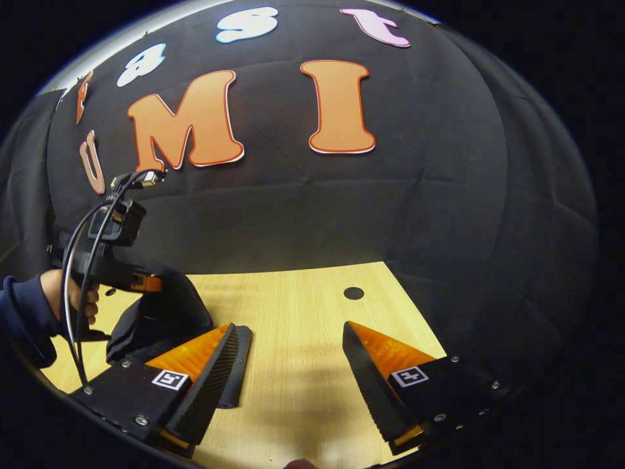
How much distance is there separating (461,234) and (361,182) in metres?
0.406

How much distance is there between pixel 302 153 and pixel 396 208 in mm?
309

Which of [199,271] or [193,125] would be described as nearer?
[193,125]

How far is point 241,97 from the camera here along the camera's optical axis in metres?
0.386

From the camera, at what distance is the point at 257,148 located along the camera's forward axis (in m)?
0.461

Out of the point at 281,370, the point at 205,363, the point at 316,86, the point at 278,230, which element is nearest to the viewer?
the point at 205,363

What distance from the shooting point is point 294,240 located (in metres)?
0.591

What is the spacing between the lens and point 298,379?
27.8 cm

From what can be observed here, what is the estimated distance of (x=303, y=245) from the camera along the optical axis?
60.0cm

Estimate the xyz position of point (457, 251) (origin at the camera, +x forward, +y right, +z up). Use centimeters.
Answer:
(59.3, 50.5, -6.2)

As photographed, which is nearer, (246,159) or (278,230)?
(246,159)

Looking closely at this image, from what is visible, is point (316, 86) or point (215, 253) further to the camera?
point (215, 253)

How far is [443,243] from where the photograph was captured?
1.943 feet

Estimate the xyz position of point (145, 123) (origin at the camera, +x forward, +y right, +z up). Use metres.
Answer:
(0.374, -0.467, 0.380)

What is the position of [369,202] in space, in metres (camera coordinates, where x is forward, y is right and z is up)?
(0.549, 0.156, 0.097)

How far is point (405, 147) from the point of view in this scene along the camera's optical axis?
475mm

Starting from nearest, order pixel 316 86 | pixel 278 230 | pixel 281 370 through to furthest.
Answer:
pixel 281 370
pixel 316 86
pixel 278 230

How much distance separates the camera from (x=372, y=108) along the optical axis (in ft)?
1.387

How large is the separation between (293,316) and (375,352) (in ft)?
1.222

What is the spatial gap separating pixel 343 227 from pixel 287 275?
0.745 feet

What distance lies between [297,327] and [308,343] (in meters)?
0.052

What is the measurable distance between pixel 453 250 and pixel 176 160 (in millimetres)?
908

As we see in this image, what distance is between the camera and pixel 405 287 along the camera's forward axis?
0.662m
